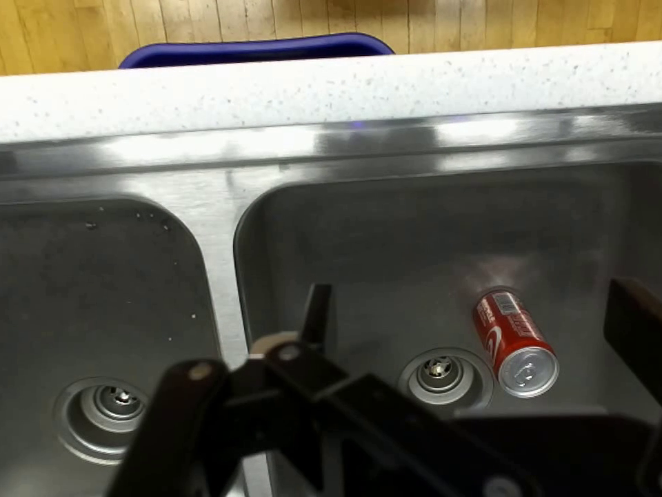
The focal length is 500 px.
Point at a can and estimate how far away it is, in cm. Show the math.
Location: (512, 330)
Edges: (488, 292), (540, 395)
Size in the image = sqrt((540 - 488)^2 + (395 - 292)^2) = 115 px
Real size: about 11.4 cm
Distance from the camera = focal length * real size / size in the image = 500 * 11.4 / 115 = 49.6 cm
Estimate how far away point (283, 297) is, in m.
0.495
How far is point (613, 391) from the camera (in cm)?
53.0
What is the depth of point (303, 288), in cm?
50.4
